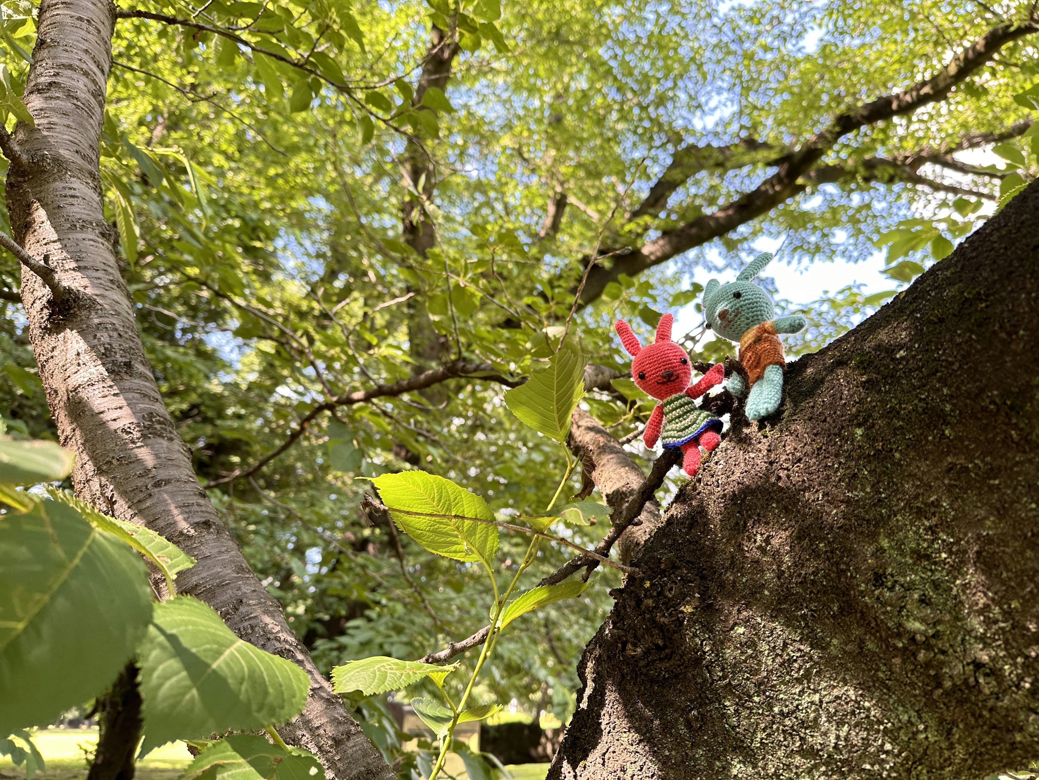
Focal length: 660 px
Let me know the depth of the crocheted mint green bunny toy near (753,335). Tell me briefly.
=> Looks like 52.3 centimeters.
Let me know the depth of the thick tree branch near (368,395). Tell me briefly.
=> Looks like 127.7 centimeters.
Let me know the depth of the green leaf near (209,677). Tell me briefly.
=> Looks like 29.1 centimeters.
Let me know the depth of the crocheted pink bunny toy near (672,393). Tell me briefly.
=> Looks like 57.3 centimeters.
Let me know the depth of the thin twig near (501,524). Tell me briefly.
=> Looks like 42.3 centimeters.
Exceeds 3 centimeters in width: the green leaf near (209,677)? Return a boolean.
=> True
So how long's the crocheted pink bunny toy near (672,393)? Tell me briefly.
=> It measures roughly 14.2 centimeters.
The crocheted mint green bunny toy near (753,335) — how wide is it in reality? Tell me briefly.
=> Around 7.1 centimeters, I'd say.
